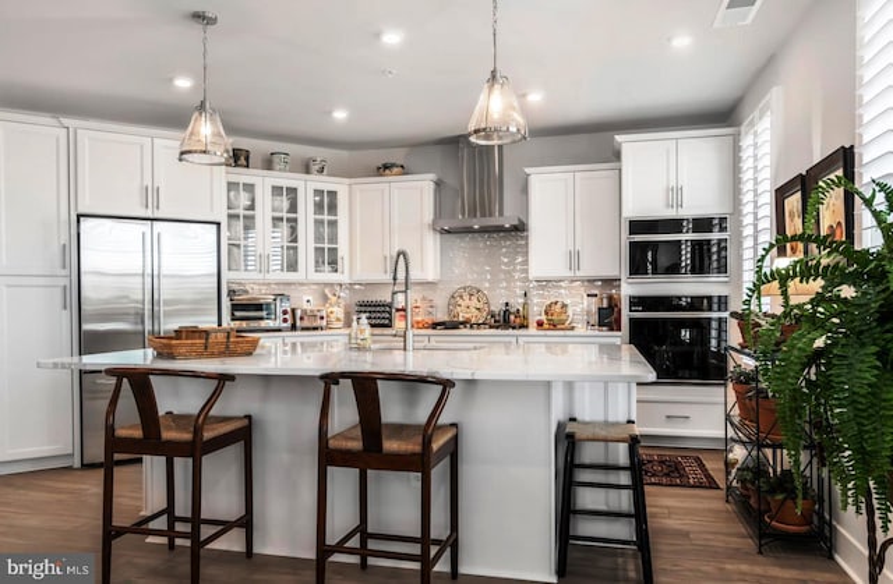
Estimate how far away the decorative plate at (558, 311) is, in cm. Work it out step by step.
Edge pixels: (543, 313), (569, 313)
Physical span ~ 22.4 cm
Span in the image = 569 - 543 = 26 px
Focal length ~ 630 px
Distance = focal length * physical span / span in the image = 630 * 22.4 / 26 = 542.8 cm
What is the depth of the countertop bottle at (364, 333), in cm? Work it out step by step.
Edge pixels: (363, 314), (364, 348)
Physical span ~ 17.6 cm
Span in the image = sqrt((364 - 363)**2 + (348 - 314)**2) = 34 px
Distance = focal length * physical span / span in the image = 630 * 17.6 / 34 = 326.1 cm
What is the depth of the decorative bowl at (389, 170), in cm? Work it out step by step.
Edge pixels: (376, 169), (405, 169)
Physical span ~ 27.4 cm
Span in the image = 405 - 376 = 29 px
Distance = focal length * physical span / span in the image = 630 * 27.4 / 29 = 595.2 cm
